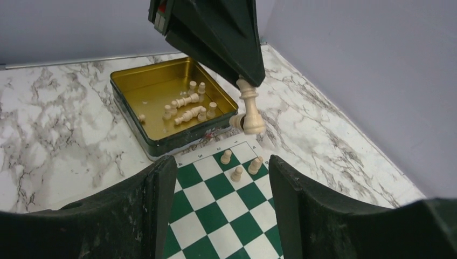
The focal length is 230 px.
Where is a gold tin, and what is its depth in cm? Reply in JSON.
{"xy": [148, 86], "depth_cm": 47.0}
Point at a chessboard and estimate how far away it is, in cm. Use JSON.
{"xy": [222, 226], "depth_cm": 32.8}
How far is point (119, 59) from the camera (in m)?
0.52
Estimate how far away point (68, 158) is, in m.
0.34
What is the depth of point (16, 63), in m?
0.47
